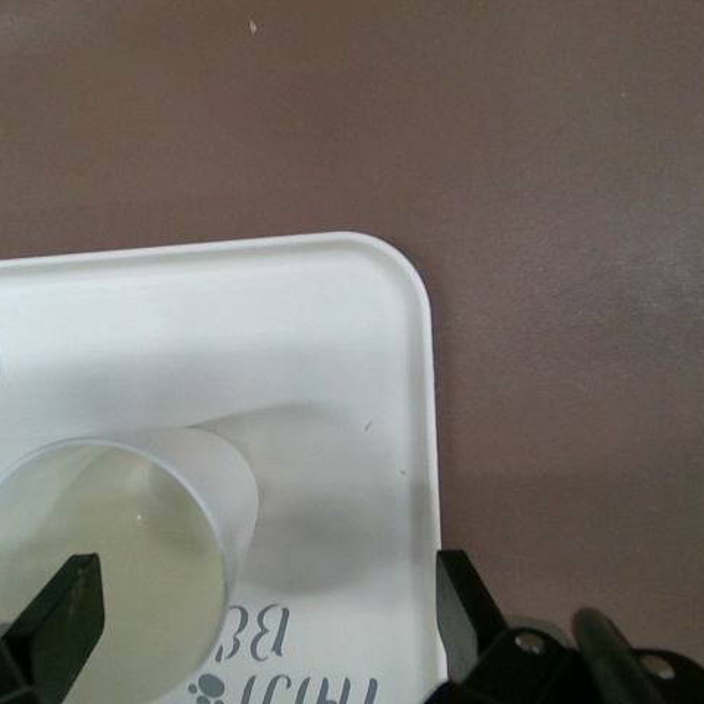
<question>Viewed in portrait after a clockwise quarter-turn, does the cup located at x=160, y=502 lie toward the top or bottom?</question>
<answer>Top.</answer>
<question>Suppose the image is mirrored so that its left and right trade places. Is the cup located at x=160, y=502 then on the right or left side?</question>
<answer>Right.</answer>
